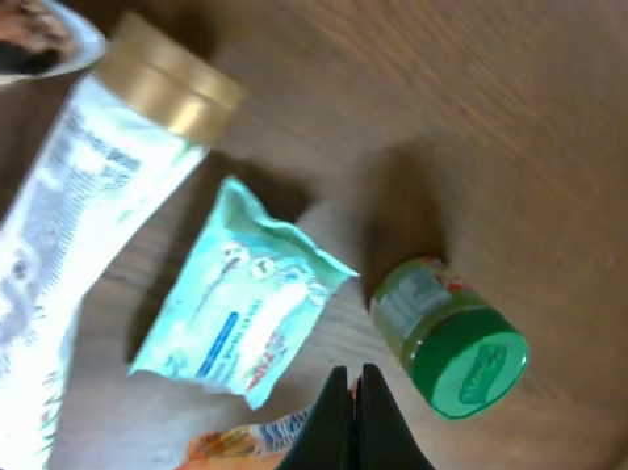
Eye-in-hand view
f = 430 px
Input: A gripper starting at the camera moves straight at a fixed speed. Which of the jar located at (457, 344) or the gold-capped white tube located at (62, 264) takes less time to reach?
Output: The gold-capped white tube
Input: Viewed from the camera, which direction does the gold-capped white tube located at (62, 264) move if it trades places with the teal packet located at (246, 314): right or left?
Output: Right
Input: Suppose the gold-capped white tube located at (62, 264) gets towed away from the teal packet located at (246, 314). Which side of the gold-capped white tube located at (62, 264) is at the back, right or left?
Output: Right
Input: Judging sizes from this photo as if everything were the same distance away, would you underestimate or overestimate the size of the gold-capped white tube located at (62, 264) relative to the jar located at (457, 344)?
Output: Overestimate
